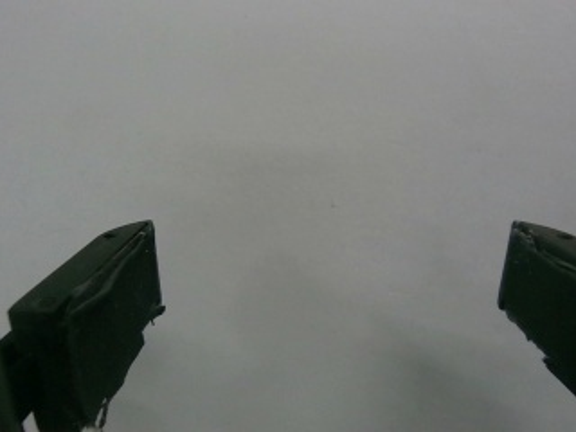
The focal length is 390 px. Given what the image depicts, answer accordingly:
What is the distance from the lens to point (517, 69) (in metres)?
0.208

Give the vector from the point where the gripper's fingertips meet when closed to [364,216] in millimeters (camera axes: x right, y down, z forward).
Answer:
(19, -8, 41)

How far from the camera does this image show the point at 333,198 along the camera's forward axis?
0.515 feet

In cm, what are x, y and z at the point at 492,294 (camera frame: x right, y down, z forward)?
(7.2, 2.8, 13.7)

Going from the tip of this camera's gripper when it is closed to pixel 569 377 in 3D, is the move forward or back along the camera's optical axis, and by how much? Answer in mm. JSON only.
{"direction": "back", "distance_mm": 38}

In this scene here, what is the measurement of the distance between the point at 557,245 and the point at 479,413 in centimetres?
6.5

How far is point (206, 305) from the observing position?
131mm

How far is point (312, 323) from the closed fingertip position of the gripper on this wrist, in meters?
0.032

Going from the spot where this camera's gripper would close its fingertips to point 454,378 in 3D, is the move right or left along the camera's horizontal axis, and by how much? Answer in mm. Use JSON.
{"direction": "right", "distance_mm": 41}

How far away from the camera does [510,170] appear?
16.9 centimetres

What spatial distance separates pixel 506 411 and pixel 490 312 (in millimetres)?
31

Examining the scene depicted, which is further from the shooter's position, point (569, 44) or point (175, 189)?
point (569, 44)

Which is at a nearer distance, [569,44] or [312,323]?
[312,323]

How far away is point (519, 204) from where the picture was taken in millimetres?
159

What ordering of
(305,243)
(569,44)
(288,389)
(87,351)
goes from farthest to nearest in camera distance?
1. (569,44)
2. (305,243)
3. (288,389)
4. (87,351)

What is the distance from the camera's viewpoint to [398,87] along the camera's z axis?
0.644 ft

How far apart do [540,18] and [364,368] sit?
24.4 centimetres

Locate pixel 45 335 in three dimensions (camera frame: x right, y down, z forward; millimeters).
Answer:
(-36, 18, 59)

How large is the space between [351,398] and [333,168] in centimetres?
9.0

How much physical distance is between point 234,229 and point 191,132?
5.5 centimetres

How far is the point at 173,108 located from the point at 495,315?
0.158m

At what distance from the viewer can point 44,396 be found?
6.1 centimetres

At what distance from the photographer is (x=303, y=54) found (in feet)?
0.684

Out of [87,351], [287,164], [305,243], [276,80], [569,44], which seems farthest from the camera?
[569,44]

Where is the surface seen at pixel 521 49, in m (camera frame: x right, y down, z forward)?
(0.133, -0.095, 0.219)

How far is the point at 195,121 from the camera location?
0.583 ft

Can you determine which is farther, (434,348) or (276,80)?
(276,80)
